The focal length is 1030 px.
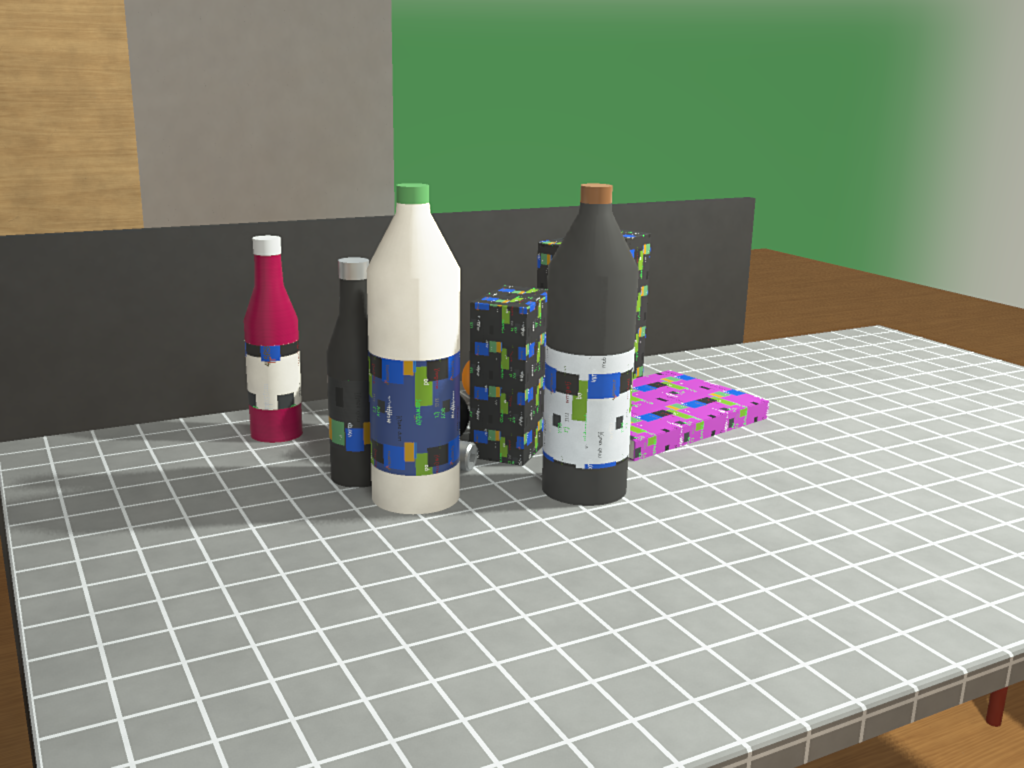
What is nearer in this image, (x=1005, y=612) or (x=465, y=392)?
(x=1005, y=612)

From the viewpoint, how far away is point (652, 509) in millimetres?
1019

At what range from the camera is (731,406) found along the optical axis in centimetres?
125.9

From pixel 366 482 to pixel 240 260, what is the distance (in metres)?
0.669

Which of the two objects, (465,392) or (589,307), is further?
(465,392)

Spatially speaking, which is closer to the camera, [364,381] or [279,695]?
[279,695]

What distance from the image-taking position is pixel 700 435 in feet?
3.973

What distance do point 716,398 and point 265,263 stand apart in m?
0.571

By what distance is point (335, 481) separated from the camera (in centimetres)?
106.7

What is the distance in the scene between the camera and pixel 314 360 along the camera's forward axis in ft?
5.567

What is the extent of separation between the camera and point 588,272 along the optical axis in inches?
37.69

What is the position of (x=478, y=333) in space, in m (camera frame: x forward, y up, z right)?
(1.099, 0.054, -0.036)

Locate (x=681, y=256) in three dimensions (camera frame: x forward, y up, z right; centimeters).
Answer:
(199.3, 24.7, 32.9)

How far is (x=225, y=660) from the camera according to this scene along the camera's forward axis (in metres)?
0.748

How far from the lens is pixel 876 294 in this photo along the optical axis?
5.851 m

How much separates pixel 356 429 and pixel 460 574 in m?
0.227

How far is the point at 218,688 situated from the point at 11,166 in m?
1.655
